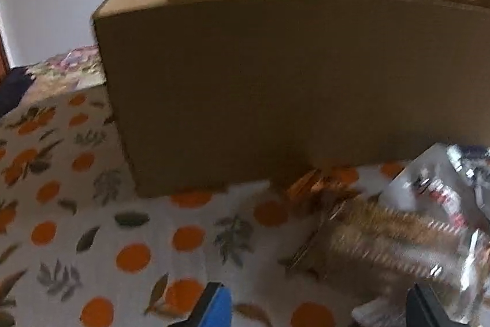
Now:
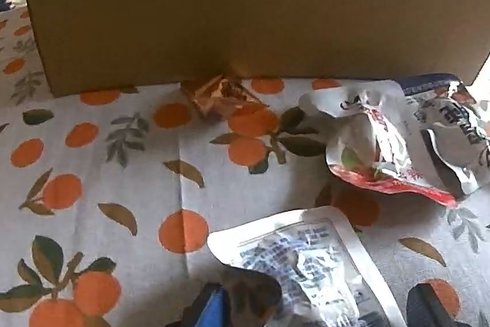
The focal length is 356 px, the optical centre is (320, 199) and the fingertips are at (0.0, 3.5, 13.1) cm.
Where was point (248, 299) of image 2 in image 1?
out of view
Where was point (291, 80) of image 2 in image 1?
[363, 168]
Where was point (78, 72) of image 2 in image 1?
[169, 176]
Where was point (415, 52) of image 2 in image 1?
[461, 127]
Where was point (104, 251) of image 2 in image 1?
out of view
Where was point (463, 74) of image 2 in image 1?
out of view
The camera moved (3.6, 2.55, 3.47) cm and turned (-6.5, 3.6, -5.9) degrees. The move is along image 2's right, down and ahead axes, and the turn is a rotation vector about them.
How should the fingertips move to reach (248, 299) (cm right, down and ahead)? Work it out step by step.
Same point in image 1: out of view, so can't triangulate
Depth ≈ 12.7 cm
Right of the camera ≈ -2.7 cm
Down from the camera ≈ 3.7 cm
From the fingertips = (right, down, depth) - fingertips = (-2.7, 3.7, 12.7) - (0.0, 3.5, 13.1) = (-2.7, 0.2, -0.4) cm
Between the fingers? maybe
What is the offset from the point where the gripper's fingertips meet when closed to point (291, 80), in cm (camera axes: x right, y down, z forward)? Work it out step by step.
Same point in image 1: (363, 168)
Lens distortion: small
With the camera's turn undone = (363, 168) rotated by (6.5, -3.6, 5.9) degrees = (346, 131)
Parallax in x = 346 - 291 = 55 px
Pixels from centre = 346 - 320 = 26 px
Depth = (focal length * move right - pixels from centre * move ahead) / parallax = (356 * 3.6 - 26 * 3.47) / 55 = (1281.6 - 90.22) / 55 = 1191.38 / 55 = 21.7 cm
Right of the camera ≈ -1.8 cm
Down from the camera ≈ -7.5 cm
From the fingertips = (right, down, depth) - fingertips = (-1.8, -7.5, 21.7) - (0.0, 3.5, 13.1) = (-1.8, -11.0, 8.6) cm
Between the fingers? no
